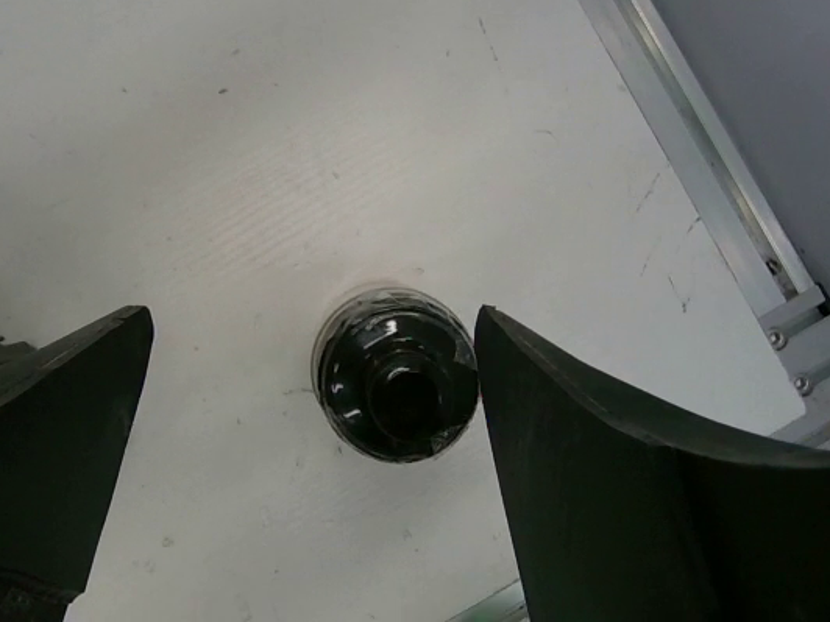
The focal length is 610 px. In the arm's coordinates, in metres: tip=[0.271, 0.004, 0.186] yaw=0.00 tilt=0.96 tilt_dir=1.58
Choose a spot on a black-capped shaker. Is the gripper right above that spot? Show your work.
Black-capped shaker: at (395, 373)
Spot straight below the gripper: (329, 311)
Offset right in the picture ≈ 0.024 m
Offset up in the picture ≈ -0.016 m
Picture right, in the arm's axes = (cos(yaw), sin(yaw)) = (cos(0.00), sin(0.00)) = (1.000, 0.000)
Picture up, in the arm's axes = (-sin(yaw), cos(yaw)) = (0.000, 1.000)
Move = offset right × picture right + offset up × picture up = 0.024 × (1.000, 0.000) + (-0.016) × (0.000, 1.000) = (0.024, -0.016) m
Goal = tip + move = (0.271, 0.004) + (0.024, -0.016) = (0.295, -0.012) m
Length of the move = √(0.024² + (-0.016)²) = 0.029 m
Lined up (within 0.02 m)? 0.029 ≥ 0.02, so no
